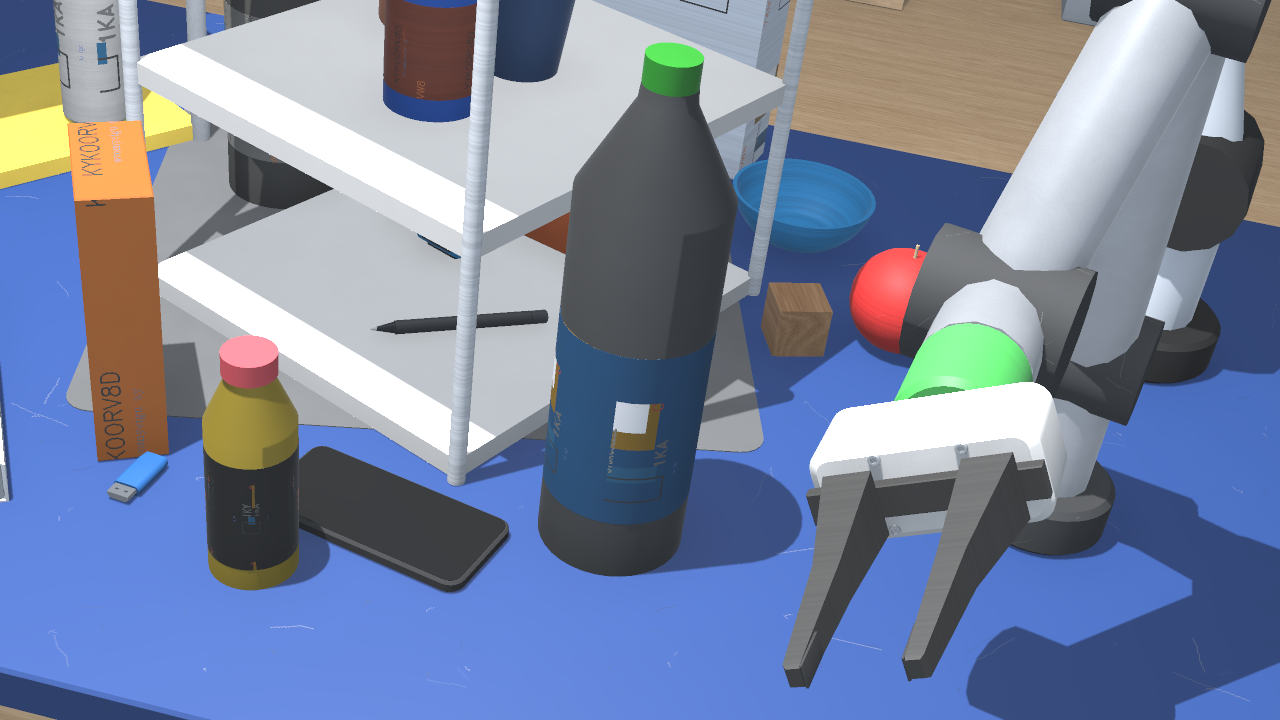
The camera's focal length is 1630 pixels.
Please report the distance between the lens and the pen seen at (451, 322). I need it in cm. Digits only.
111.4
In three-dimensional space, how far apart are the surface at (956, 381) and the pen seen at (451, 322) in cm? Digits only.
53.6
Checking: how far is the cube seen at (796, 319) from my camera right now in cm? Digits only.
115.3
